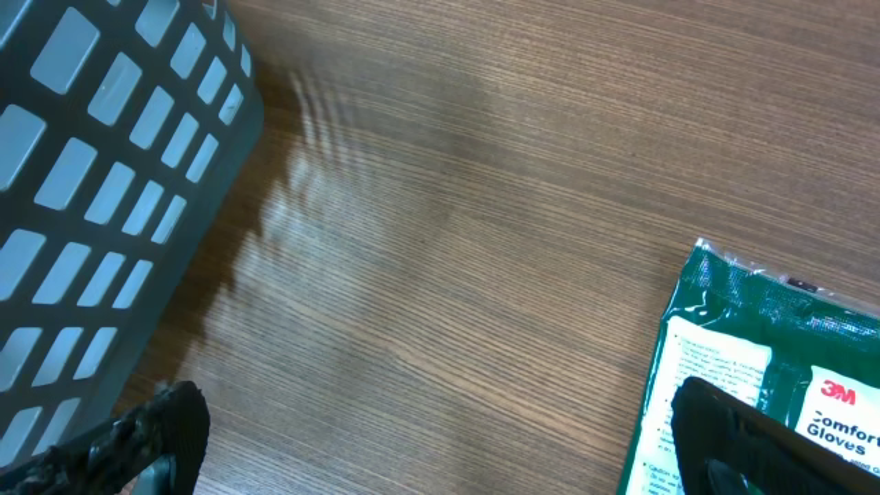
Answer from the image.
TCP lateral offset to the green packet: 170mm right.
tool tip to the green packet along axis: 121mm.
